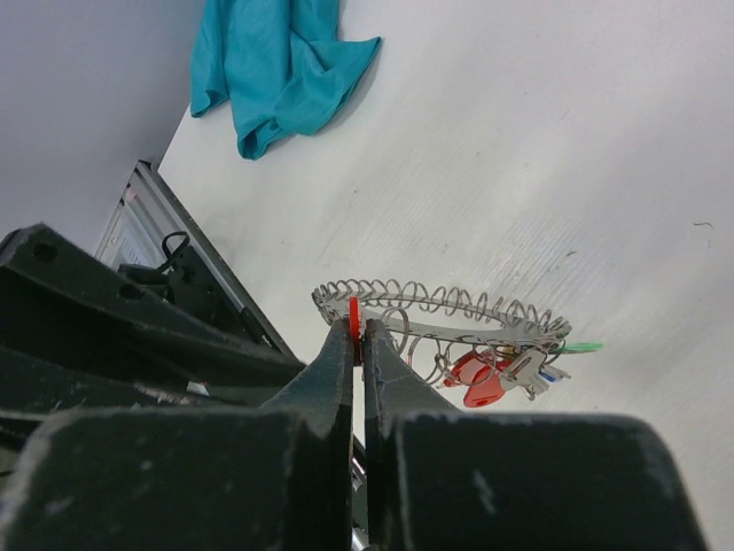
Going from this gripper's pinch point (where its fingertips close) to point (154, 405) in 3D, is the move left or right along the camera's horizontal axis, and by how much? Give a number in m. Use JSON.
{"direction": "left", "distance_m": 0.076}

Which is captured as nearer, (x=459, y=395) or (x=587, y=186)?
(x=587, y=186)

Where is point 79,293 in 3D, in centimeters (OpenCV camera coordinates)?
(-10.8, 0.6, 16.6)

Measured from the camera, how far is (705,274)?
0.278m

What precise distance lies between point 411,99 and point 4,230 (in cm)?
61.7

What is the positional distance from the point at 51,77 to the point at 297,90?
0.339 metres

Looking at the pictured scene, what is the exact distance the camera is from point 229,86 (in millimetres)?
559

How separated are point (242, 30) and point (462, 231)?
38.1 cm

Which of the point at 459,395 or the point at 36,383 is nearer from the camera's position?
the point at 36,383

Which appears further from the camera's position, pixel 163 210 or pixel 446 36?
pixel 163 210

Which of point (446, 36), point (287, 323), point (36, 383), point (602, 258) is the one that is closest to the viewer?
point (36, 383)

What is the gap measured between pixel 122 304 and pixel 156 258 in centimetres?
51.9

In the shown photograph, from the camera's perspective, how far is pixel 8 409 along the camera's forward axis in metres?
0.141

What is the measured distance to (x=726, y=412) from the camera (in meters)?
0.267

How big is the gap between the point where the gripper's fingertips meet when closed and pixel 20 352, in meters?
0.125

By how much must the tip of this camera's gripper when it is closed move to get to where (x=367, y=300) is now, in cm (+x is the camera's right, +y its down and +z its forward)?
(0.2, 0.4, 25.5)

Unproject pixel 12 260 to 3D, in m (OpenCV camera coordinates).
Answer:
(-0.125, -0.006, 0.156)

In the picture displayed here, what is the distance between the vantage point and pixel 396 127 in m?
0.426

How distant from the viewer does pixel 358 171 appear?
0.448 meters

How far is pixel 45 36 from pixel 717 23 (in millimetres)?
673

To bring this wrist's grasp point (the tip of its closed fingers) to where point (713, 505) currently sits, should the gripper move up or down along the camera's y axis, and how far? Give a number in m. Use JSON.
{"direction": "down", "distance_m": 0.120}

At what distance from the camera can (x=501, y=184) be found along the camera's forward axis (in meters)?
0.361

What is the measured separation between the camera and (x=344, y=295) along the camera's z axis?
43.0 cm

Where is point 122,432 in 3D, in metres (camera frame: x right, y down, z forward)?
(-0.018, 0.012, 0.033)

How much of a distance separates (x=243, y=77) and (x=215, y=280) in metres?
0.247

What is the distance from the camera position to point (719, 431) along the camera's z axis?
0.878 ft

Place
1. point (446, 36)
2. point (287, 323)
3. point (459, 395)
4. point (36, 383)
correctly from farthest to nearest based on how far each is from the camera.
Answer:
point (287, 323) → point (446, 36) → point (459, 395) → point (36, 383)
